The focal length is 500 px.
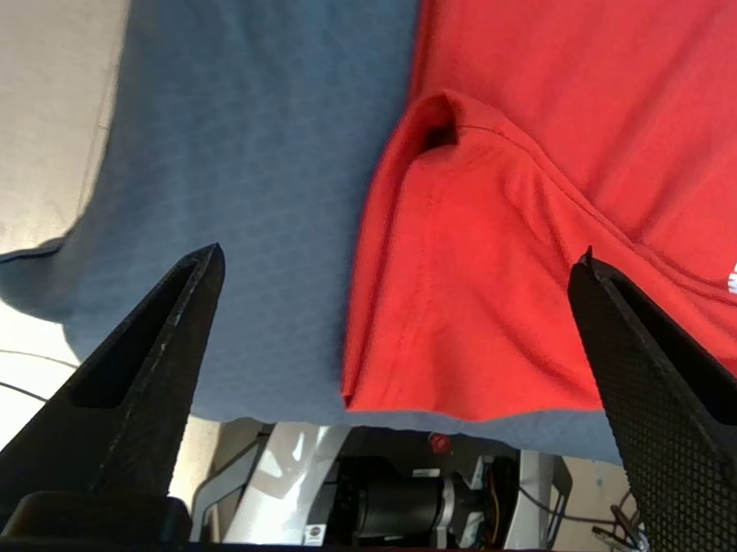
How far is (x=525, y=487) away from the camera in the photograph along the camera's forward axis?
2.304 ft

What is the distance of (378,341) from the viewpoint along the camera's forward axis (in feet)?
0.648

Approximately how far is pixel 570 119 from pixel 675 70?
6.5cm

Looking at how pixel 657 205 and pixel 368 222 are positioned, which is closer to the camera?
pixel 368 222

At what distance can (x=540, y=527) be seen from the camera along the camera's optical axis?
2.404ft

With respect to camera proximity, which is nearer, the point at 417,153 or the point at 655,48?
the point at 417,153

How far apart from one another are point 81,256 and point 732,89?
314 mm

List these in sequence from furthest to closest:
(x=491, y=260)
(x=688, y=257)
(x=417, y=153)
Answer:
(x=688, y=257) → (x=491, y=260) → (x=417, y=153)

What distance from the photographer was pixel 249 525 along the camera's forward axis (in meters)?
0.599

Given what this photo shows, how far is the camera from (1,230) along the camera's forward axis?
64.9cm

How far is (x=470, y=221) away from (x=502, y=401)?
8.3 centimetres

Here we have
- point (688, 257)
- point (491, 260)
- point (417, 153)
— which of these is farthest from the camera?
point (688, 257)

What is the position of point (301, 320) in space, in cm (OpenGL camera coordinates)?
(-2.8, -1.9, -20.6)

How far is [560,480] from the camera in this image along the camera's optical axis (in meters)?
0.772

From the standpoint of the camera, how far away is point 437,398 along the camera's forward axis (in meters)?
0.225

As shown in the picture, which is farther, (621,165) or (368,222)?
(621,165)

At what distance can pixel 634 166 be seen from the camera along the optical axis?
236 millimetres

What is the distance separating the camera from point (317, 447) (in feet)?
1.943

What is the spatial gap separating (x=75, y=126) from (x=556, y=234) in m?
0.678

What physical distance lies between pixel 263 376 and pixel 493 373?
10.2cm

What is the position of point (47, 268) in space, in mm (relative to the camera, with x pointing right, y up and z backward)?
(-155, 3, -235)

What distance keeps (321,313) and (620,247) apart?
13.9cm

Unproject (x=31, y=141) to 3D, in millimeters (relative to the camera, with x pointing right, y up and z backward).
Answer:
(-447, 179, -644)
